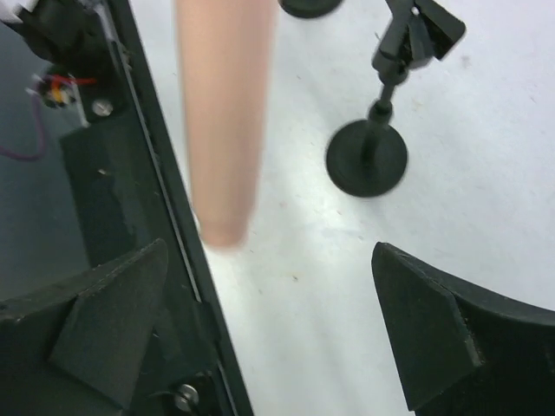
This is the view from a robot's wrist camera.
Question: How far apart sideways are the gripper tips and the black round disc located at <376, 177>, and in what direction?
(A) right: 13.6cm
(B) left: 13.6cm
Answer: A

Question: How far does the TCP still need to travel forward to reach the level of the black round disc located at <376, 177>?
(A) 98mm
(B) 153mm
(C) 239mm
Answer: C

